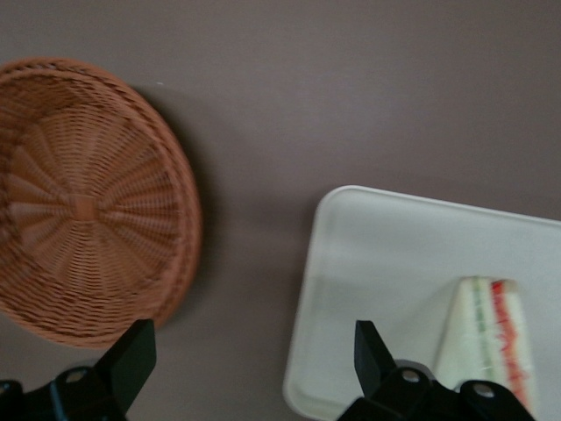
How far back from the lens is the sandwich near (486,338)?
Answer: 30.8 centimeters.
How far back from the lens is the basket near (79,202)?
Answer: 37.6 centimeters.
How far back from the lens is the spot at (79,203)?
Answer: 37.7 centimeters.
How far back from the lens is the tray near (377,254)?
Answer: 34.4 centimeters.
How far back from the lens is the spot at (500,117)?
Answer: 30.4 centimeters.
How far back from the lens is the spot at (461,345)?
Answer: 32.7 centimeters.
